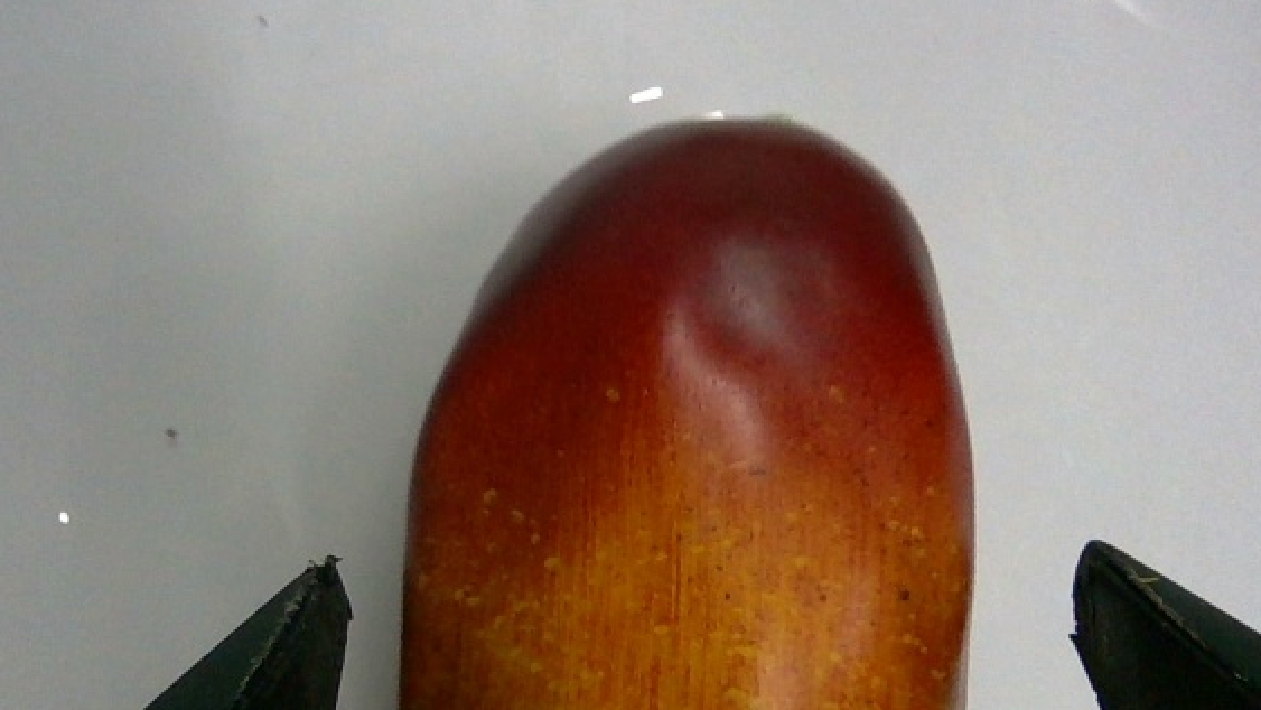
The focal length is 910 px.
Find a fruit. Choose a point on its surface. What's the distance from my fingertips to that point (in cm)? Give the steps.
Where the fingertips would meet: at (705, 575), depth ≈ 10.0 cm
Fruit: at (690, 552), depth ≈ 7.4 cm
Ahead = object depth - fingertip depth = 7.4 - 10.0 = -2.6 cm
Right of the fingertips ≈ -0.3 cm
Down from the fingertips ≈ -0.8 cm
Straight-line distance = sqrt(ahead^2 + right^2 + down^2) = sqrt((-2.6)^2 + (-0.3)^2 + (-0.8)^2) = 2.7 cm
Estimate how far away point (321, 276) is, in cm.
13.4
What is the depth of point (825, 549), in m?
0.076
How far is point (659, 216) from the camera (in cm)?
8.7
